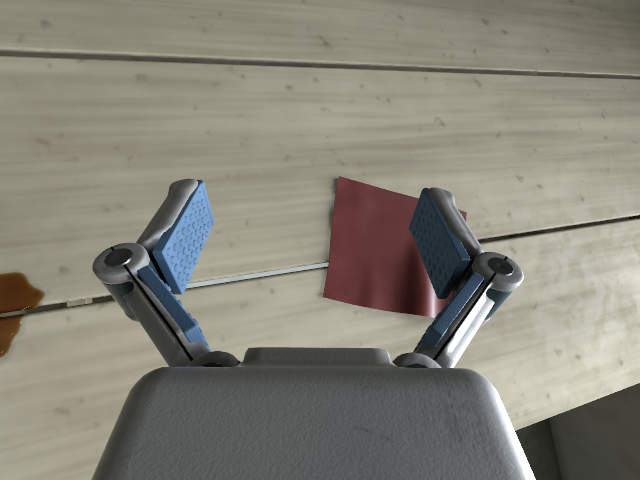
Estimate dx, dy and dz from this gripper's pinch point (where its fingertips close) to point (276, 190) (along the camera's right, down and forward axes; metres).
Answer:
(-0.037, -0.028, 0.126)

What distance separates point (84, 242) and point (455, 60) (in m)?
0.415

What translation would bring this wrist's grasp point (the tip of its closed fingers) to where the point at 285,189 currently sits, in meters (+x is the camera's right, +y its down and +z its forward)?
(-0.029, -0.030, 0.128)

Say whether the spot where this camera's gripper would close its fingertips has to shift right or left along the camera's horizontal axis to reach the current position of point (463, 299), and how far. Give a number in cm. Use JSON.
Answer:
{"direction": "right", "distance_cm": 4.6}

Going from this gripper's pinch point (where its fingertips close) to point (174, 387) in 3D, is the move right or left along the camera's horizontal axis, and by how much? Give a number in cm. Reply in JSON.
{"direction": "left", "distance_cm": 2.3}

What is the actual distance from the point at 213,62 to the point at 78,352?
266 millimetres

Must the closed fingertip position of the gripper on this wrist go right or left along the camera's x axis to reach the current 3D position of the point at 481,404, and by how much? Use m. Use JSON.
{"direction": "right", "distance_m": 0.032}

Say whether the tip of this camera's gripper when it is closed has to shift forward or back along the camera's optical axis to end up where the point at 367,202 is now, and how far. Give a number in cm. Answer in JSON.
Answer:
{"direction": "forward", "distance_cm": 14.5}

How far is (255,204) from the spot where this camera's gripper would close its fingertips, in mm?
132

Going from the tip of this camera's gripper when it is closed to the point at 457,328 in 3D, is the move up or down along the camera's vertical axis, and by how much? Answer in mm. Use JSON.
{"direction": "down", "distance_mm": 41}

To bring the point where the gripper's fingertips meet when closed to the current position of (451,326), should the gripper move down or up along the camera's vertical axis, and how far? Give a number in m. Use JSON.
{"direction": "down", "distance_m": 0.041}

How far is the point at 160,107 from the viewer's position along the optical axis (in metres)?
0.245

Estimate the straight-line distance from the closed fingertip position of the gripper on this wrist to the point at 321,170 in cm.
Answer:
14.8

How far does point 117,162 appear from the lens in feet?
0.759

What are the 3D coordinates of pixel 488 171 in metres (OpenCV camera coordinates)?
(0.192, -0.078, 0.325)

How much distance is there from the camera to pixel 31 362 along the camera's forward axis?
20.2cm

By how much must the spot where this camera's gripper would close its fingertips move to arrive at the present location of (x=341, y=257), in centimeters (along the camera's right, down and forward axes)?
(2.3, 3.3, 13.1)

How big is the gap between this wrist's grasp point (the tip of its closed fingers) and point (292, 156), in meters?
0.149

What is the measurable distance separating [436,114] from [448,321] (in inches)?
11.88

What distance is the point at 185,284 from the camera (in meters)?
0.111
